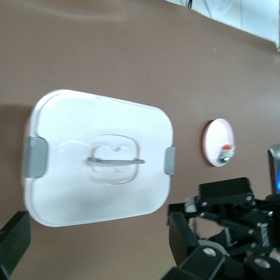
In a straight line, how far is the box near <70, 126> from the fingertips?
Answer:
265 millimetres in a straight line.
